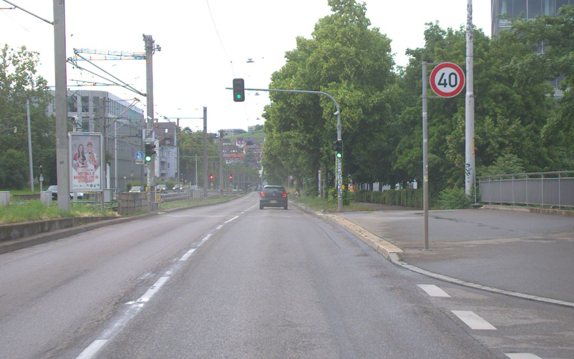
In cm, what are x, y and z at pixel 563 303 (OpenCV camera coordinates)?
(319, 142, 1374)

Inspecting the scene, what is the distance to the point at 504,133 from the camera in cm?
5256

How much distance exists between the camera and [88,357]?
9.51m

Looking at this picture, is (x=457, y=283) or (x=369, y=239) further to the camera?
(x=369, y=239)

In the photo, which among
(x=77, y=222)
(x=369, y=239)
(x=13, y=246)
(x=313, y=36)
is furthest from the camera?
(x=313, y=36)

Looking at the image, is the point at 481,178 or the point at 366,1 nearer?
the point at 481,178

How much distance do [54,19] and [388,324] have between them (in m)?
23.1

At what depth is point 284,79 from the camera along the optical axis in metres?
62.8

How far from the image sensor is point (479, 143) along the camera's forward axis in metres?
51.5

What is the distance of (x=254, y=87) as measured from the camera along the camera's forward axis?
5340cm

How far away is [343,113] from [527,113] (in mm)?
8885

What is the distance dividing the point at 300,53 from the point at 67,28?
3169cm

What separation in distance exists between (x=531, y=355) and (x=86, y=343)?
375 cm

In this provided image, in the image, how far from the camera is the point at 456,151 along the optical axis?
54483 mm

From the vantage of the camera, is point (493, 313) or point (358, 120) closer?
point (493, 313)

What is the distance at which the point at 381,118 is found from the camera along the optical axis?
5906cm

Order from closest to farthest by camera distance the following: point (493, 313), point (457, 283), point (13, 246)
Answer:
point (493, 313), point (457, 283), point (13, 246)

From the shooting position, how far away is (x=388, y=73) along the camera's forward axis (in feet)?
202

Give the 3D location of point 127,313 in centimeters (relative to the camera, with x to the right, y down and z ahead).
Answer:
(-164, 137, 1222)

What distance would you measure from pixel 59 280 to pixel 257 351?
669 cm

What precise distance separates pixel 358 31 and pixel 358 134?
5.24 metres

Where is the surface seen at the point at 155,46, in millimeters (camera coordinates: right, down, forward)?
(-6053, -6038, 54508)

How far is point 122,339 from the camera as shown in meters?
10.5
